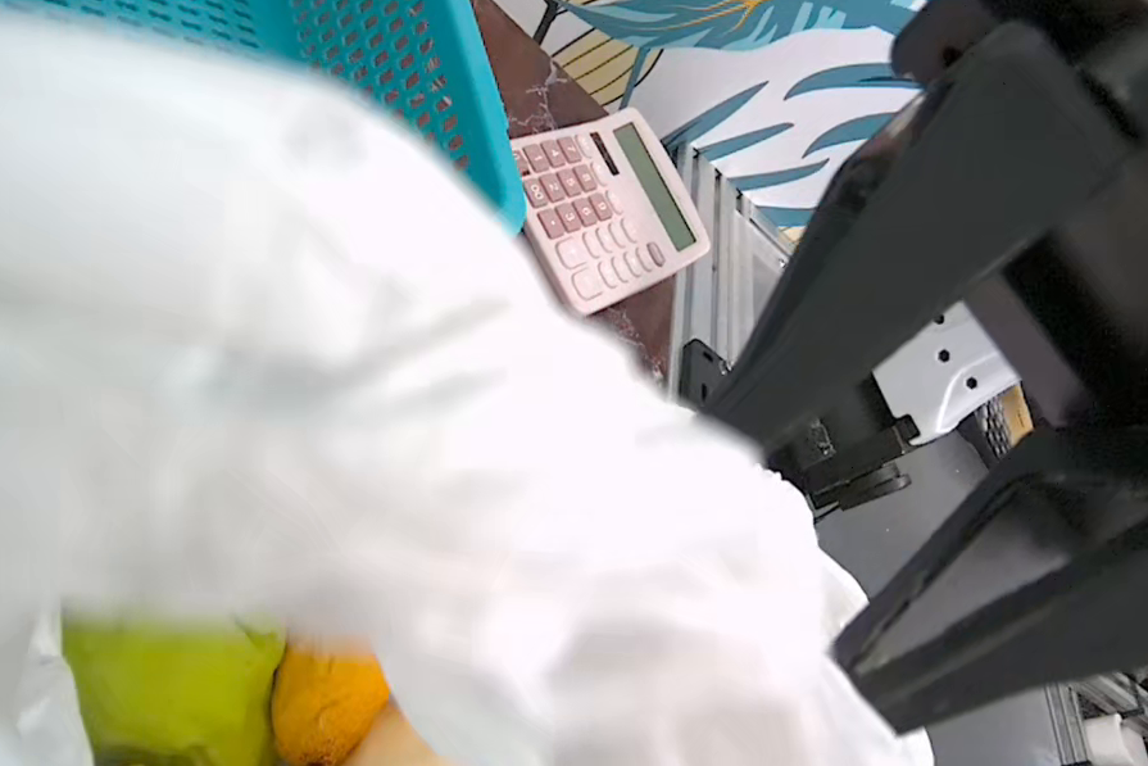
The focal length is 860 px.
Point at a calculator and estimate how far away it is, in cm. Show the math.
Location: (615, 235)
Opposite edges: (568, 128), (639, 290)
Span in the image = √((639 - 568)² + (290 - 128)²) = 177 px
Physical span ≈ 11.8 cm
Depth = focal length · physical span / span in the image = 860 · 11.8 / 177 = 57.3 cm
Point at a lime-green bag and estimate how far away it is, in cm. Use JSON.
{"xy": [171, 684], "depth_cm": 26.1}
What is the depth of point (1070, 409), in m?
0.15
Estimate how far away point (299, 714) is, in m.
0.29
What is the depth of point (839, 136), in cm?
76.3
